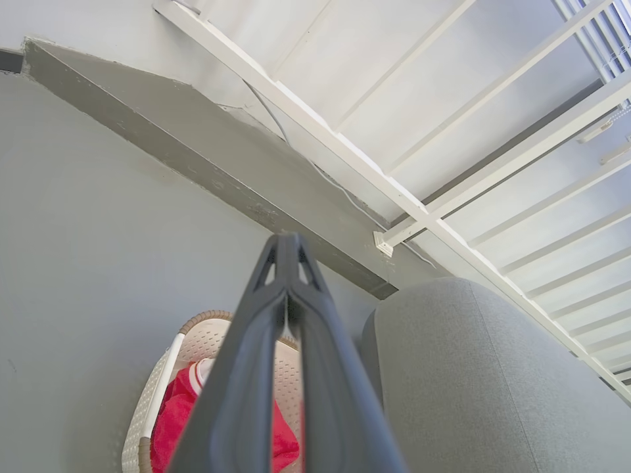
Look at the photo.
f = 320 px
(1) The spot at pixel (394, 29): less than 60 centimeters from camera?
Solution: No
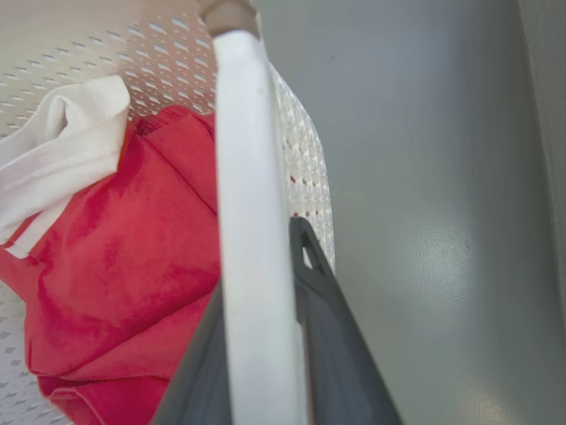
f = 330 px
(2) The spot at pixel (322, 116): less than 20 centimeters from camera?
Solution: No
